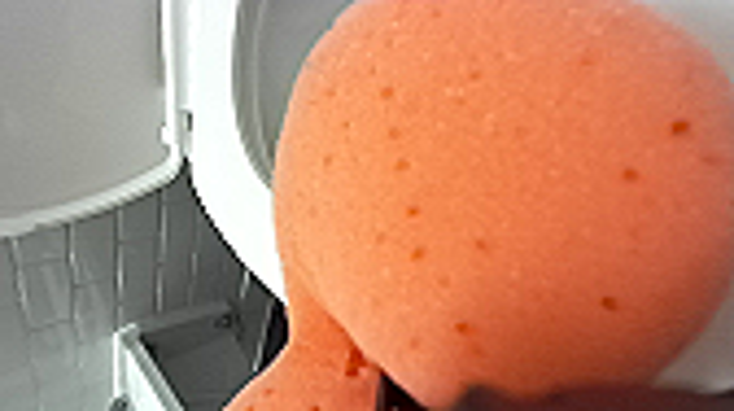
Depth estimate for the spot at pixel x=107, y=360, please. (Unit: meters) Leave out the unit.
0.861
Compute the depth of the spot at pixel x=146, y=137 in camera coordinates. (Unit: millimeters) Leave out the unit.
391
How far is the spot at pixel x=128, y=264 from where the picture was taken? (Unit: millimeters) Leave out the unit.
779
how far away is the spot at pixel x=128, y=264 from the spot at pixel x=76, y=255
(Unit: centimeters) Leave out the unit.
10.2
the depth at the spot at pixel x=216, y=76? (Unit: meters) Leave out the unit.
0.352
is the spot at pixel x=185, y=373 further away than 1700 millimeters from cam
no
